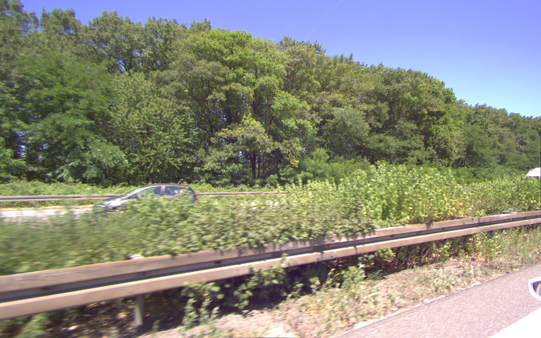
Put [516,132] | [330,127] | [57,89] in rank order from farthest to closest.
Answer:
[516,132], [330,127], [57,89]

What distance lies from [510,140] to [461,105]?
673 inches

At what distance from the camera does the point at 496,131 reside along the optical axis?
223ft

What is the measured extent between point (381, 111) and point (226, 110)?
1055 inches

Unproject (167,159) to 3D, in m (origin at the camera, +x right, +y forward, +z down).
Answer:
(-10.17, 26.91, -1.05)

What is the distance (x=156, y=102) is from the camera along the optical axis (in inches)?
1048

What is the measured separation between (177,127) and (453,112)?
65545 millimetres

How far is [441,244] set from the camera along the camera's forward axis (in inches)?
183

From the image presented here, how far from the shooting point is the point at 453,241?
16.7ft

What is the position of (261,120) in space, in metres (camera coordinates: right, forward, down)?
(-1.35, 33.85, -5.87)

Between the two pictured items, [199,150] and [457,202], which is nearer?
[457,202]

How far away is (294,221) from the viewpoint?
328 cm

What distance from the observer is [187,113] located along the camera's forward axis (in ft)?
92.6

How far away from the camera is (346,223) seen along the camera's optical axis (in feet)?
11.5

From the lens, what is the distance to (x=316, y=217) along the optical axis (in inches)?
156

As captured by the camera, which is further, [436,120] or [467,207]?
[436,120]

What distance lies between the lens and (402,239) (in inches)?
162

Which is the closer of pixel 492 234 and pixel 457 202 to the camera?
pixel 457 202

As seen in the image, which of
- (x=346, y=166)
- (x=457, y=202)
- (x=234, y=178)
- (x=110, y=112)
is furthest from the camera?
(x=346, y=166)

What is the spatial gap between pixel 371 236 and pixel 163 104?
27.2 m

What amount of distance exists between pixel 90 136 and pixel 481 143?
222 ft

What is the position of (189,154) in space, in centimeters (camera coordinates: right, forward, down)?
(-890, 2964, -173)

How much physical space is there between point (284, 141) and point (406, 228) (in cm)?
2706
